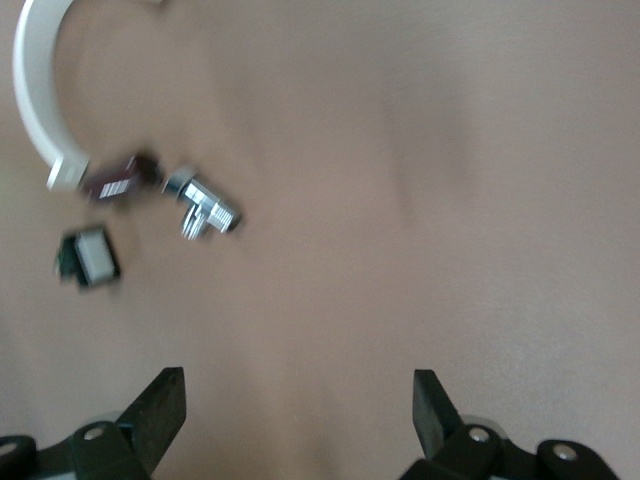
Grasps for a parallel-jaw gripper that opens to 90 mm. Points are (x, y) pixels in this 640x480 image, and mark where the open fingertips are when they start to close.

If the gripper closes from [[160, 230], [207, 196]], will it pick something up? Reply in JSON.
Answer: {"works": false, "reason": "finger_hits_object"}

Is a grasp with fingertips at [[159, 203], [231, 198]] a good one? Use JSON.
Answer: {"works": false, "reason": "slips"}

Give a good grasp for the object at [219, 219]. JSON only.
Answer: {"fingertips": [[173, 232], [216, 166]]}

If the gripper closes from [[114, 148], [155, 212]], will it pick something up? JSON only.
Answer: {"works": true}

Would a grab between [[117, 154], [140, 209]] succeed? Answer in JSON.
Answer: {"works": true}

